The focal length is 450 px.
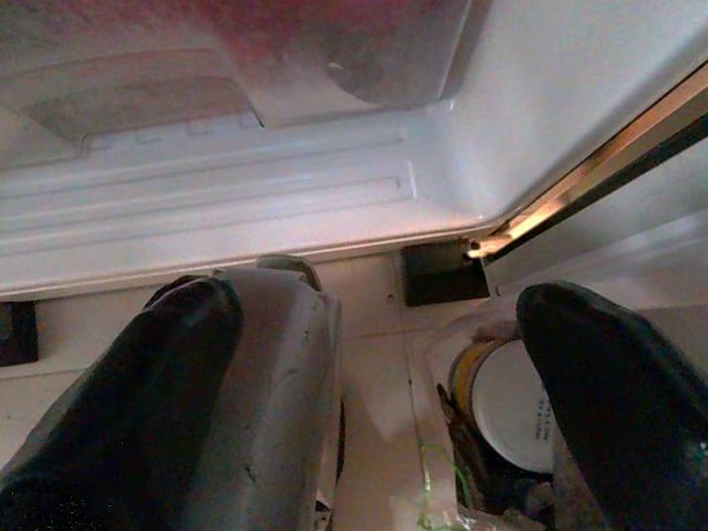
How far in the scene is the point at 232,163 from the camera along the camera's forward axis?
0.40 m

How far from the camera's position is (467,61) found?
1.028ft

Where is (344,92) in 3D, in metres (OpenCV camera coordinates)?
(-0.009, -0.145, 0.388)

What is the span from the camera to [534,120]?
10.04 inches

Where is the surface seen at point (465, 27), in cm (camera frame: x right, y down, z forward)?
(7.4, -15.7, 30.1)

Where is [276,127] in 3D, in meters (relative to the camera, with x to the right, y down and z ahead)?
(-0.070, -0.118, 0.399)

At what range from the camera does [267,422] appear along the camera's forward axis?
10.3cm

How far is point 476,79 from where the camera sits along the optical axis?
1.014ft

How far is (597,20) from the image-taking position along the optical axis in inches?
6.50

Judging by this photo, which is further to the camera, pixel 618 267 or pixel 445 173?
pixel 445 173

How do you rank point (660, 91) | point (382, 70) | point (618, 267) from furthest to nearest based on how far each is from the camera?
point (382, 70), point (618, 267), point (660, 91)

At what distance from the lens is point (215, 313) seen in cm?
8.5

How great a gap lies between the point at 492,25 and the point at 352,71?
0.14m

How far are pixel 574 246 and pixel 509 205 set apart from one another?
0.348 ft

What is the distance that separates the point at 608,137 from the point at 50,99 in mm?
417

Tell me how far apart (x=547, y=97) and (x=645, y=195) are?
0.08m

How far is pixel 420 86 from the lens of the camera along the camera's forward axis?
1.234ft

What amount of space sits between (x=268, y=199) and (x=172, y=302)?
35.1 centimetres

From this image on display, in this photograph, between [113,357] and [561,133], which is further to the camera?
[561,133]

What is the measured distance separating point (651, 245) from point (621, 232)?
19 mm

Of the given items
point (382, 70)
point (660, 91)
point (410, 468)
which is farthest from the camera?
point (410, 468)

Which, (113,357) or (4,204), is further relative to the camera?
(4,204)

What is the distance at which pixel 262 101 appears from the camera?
387 millimetres
